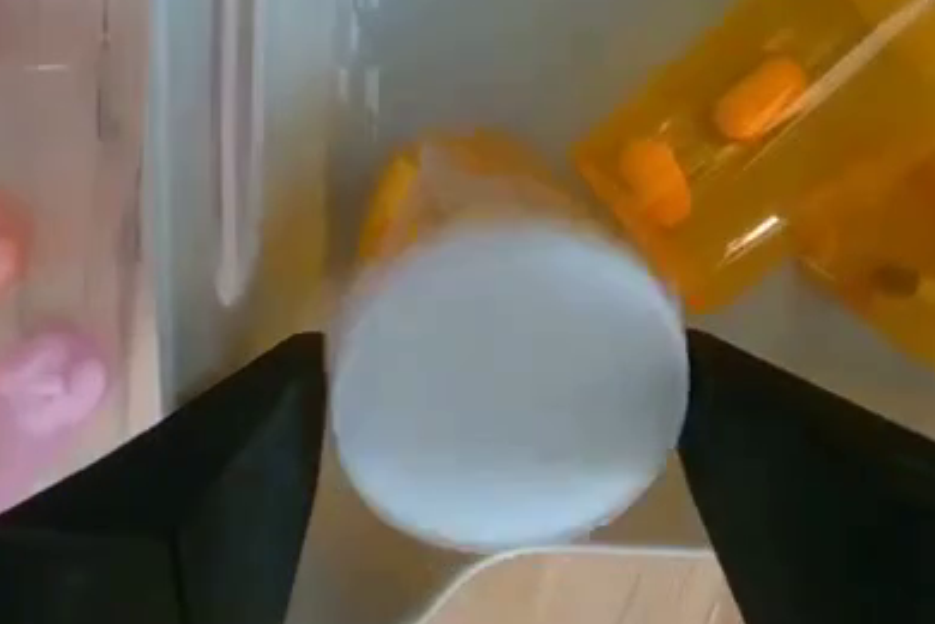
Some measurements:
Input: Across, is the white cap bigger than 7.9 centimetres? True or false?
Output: false
